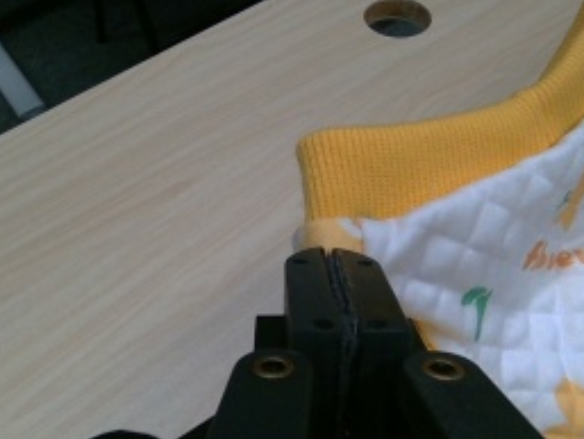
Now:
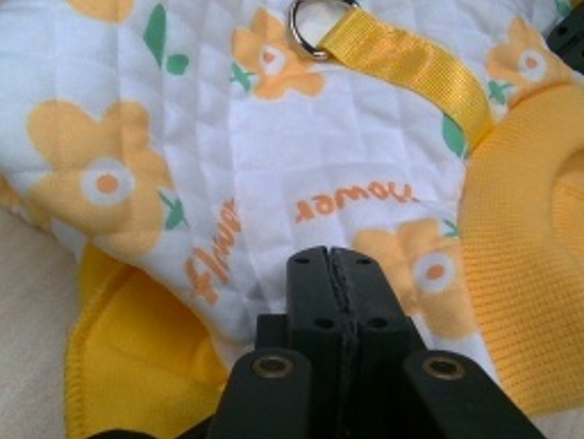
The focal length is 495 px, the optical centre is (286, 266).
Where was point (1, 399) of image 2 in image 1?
out of view
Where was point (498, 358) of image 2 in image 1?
out of view
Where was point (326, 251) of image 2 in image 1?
moved
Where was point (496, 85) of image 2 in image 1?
out of view
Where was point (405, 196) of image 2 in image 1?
out of view
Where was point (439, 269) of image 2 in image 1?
out of view
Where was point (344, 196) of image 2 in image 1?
out of view
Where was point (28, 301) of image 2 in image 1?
out of view
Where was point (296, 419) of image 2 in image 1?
on the gripper
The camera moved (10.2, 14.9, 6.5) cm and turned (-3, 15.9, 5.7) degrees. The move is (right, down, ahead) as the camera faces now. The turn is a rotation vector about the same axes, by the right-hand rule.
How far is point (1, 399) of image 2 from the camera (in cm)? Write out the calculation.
Same point in image 1: out of view, so can't triangulate
Depth: about 10.8 cm
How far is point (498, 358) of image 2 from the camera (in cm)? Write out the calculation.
Same point in image 1: out of view, so can't triangulate
Depth: about 9.6 cm
